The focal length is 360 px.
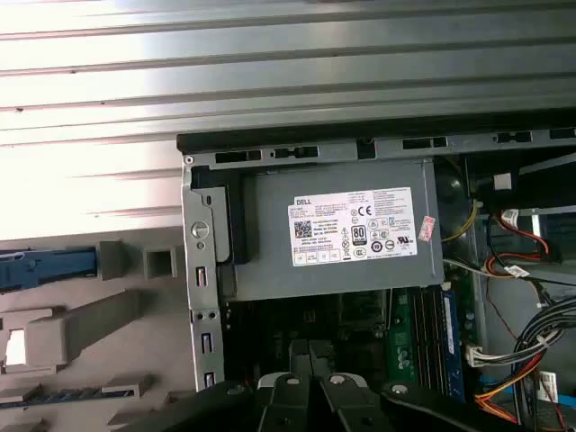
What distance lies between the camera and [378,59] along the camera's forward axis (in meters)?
0.388

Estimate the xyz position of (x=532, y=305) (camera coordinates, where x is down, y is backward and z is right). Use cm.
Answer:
(9.2, -38.2, 26.6)

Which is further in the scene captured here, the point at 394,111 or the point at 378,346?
the point at 394,111

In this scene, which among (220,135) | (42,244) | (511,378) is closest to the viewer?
(220,135)

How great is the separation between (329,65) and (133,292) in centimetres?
31.7

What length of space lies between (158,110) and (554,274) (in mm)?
404

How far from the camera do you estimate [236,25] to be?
387 millimetres

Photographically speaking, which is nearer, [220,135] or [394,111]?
[220,135]

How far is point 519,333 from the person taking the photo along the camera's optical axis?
0.381 metres

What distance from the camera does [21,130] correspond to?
378mm

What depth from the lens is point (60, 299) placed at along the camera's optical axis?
1.188ft

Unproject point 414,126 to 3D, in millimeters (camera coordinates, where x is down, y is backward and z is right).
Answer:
(-56, -213, 77)

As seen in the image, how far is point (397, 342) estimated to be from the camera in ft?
1.173

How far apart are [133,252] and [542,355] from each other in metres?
0.395

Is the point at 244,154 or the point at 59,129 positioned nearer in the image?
the point at 244,154

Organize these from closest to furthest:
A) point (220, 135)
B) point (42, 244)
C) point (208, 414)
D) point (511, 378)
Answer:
point (208, 414), point (220, 135), point (511, 378), point (42, 244)

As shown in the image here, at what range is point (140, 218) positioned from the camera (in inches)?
14.80

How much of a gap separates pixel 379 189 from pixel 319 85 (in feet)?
0.683

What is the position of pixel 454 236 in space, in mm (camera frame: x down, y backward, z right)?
(15, -332, 157)

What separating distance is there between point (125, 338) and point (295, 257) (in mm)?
244

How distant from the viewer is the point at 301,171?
0.221 meters

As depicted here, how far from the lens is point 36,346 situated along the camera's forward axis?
22.6cm
